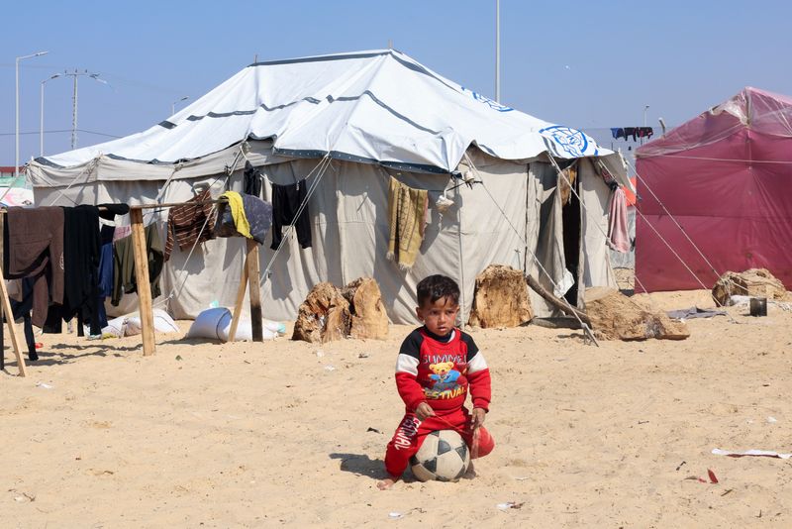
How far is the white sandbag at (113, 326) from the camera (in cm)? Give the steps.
Edge pixels: (101, 329), (124, 329)
Actual size ~ 27.6 cm
Size in the image = 124 - 101 = 23 px
Focal length ~ 940 px
Depth = focal length * actual size / size in the image = 940 * 27.6 / 23 = 1128.0 cm
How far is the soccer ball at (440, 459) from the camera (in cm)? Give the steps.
Edge pixels: (411, 459), (470, 459)
Actual size ~ 29.6 cm
Size in the image = 470 - 411 = 59 px
Depth = focal length * actual size / size in the image = 940 * 29.6 / 59 = 471.6 cm
